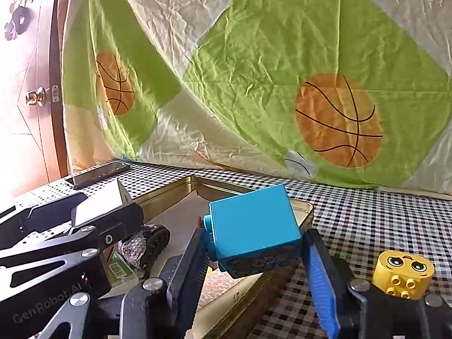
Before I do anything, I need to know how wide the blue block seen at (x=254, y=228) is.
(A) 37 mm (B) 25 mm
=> A
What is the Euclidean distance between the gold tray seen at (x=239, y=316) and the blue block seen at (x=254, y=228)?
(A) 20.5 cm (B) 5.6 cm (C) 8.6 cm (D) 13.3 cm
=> C
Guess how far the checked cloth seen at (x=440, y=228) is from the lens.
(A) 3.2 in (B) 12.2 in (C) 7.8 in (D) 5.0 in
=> B
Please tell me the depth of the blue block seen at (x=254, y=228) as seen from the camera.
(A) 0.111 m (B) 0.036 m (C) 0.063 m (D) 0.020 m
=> A
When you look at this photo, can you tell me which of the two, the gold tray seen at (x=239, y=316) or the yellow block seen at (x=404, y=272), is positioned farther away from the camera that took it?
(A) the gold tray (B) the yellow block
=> B
